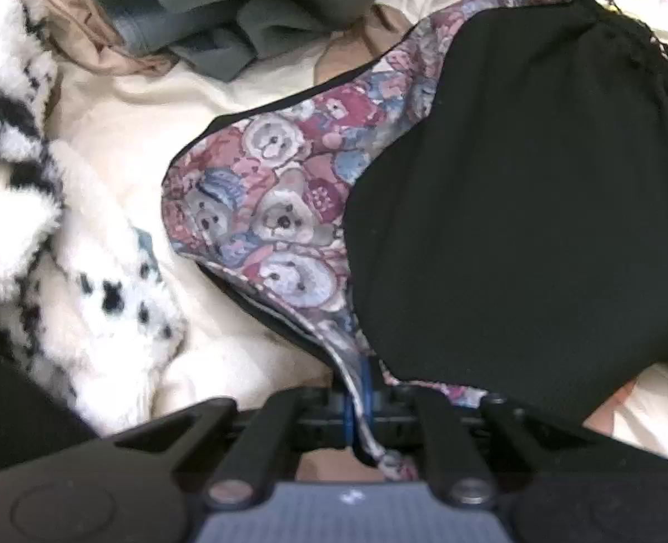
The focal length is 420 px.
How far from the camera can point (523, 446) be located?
2.74 inches

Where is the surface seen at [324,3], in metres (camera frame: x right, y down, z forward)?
(-0.010, -0.200, 0.262)

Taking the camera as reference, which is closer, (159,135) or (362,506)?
(362,506)

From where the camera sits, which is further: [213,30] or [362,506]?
[213,30]

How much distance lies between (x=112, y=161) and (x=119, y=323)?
0.449ft

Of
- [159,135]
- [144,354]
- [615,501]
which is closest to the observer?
[615,501]

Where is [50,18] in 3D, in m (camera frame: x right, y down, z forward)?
(-0.251, -0.219, 0.243)

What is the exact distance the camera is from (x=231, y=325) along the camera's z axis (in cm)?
23.4

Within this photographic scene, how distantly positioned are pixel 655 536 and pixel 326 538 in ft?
0.164

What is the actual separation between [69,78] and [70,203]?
0.544ft

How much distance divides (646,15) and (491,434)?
0.565 m

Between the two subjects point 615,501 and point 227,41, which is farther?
point 227,41

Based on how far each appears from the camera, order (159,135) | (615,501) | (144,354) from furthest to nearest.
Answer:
(159,135), (144,354), (615,501)

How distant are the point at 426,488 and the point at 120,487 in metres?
0.053

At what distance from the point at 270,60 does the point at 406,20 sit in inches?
4.95

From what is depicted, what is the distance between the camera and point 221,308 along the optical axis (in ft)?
0.780

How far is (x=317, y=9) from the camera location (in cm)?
27.1

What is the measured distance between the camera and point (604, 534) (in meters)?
0.042

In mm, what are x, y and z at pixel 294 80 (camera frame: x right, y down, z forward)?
(-31, -144, 288)

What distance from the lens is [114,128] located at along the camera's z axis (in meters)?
0.278

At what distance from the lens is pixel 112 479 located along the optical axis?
0.194 feet

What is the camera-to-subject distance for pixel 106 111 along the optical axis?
28.2cm

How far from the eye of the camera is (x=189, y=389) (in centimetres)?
21.7
